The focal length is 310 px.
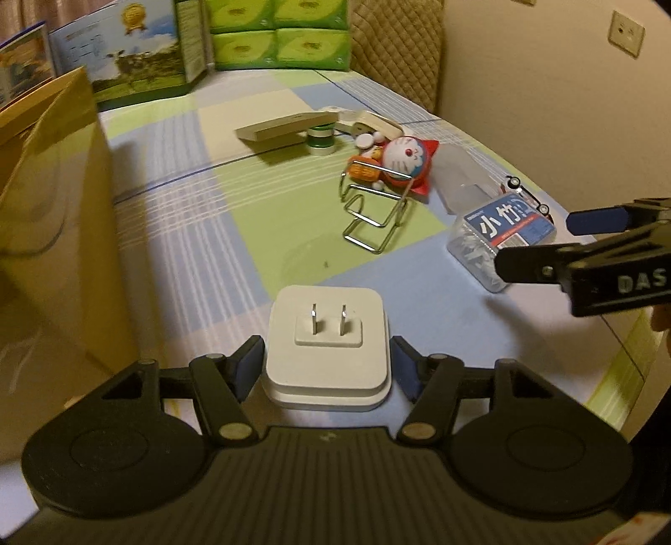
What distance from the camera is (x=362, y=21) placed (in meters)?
0.567

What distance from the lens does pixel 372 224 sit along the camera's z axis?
234 mm

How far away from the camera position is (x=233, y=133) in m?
0.328

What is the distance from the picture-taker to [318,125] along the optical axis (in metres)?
0.281

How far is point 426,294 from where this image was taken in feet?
0.639

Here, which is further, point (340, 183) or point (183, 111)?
point (183, 111)

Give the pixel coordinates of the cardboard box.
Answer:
(45, 234)

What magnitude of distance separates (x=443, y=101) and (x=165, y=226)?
3.116 feet

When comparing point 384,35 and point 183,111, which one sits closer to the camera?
point 183,111

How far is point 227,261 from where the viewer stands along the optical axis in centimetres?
20.7

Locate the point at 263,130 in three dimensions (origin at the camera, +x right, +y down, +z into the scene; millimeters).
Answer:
(-58, -119, 255)

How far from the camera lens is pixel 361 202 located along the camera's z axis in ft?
0.827

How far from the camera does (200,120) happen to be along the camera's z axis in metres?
0.355

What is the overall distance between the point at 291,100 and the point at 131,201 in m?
0.258

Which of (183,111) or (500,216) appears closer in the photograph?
(500,216)

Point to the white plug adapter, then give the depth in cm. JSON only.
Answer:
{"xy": [327, 348], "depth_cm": 13.3}

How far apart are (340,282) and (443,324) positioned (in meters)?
0.070

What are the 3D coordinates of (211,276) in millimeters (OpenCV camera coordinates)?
(-78, 7, 199)

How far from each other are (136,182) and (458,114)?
91.6 centimetres
